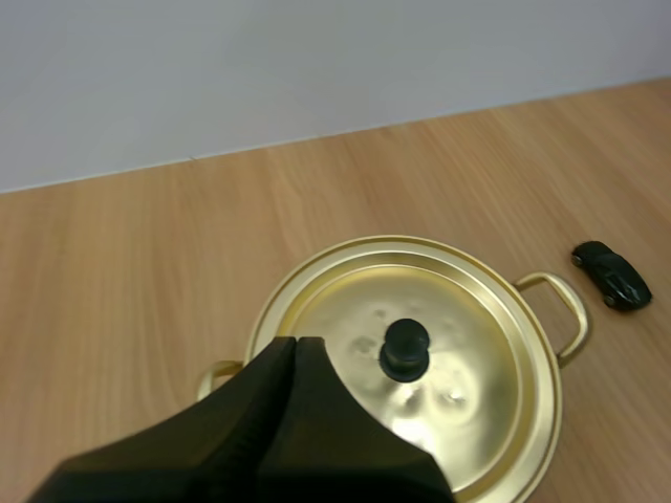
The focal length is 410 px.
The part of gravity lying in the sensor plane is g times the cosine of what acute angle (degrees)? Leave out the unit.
54
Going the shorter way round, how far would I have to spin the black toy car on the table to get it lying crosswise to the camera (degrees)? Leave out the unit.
68
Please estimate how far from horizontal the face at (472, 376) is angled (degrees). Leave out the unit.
8
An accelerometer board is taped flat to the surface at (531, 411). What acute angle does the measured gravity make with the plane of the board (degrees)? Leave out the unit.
61
